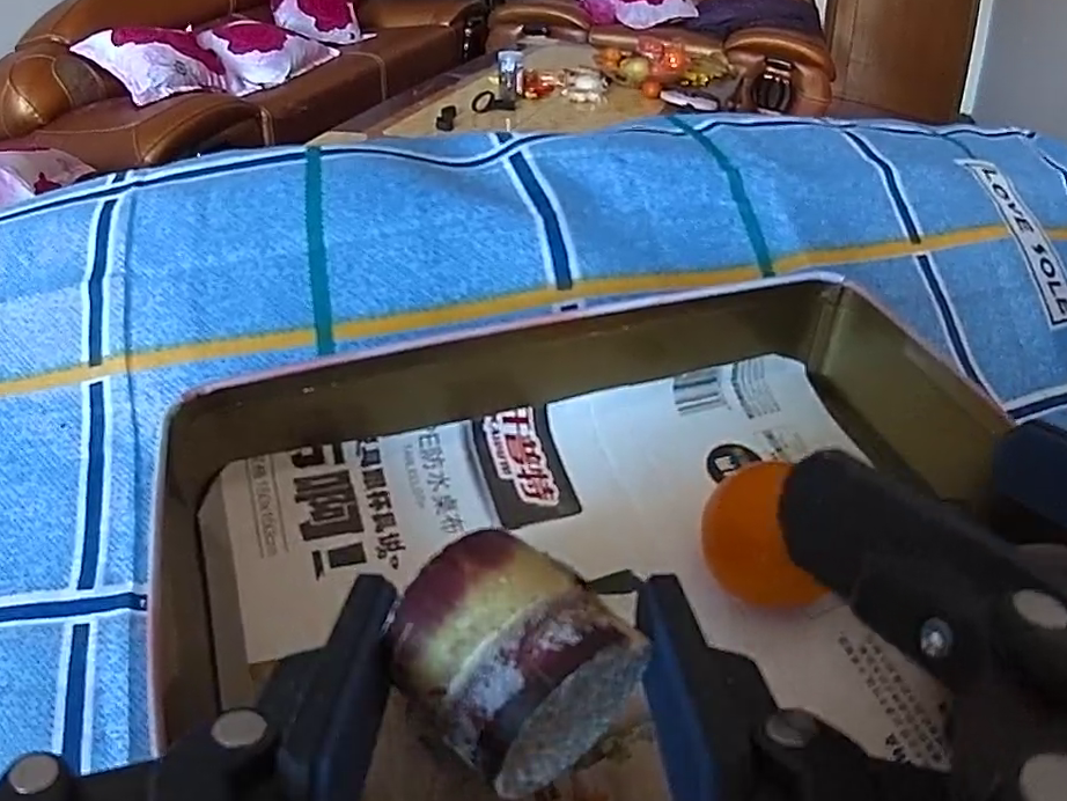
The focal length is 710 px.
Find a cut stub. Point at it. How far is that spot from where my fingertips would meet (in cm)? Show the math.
Where the fingertips would meet: at (512, 599), depth: about 13.1 cm
Cut stub: at (512, 655), depth: about 9.1 cm
Forward = object depth - fingertip depth = 9.1 - 13.1 = -4.0 cm
Right of the fingertips: about 0.0 cm
Down from the fingertips: about -0.3 cm
Distance = sqrt(forward^2 + right^2 + down^2) = sqrt((-4.0)^2 + 0.0^2 + (-0.3)^2) = 4.0 cm
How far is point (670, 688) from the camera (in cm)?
9.0
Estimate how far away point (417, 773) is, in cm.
13.5
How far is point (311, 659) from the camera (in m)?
0.089
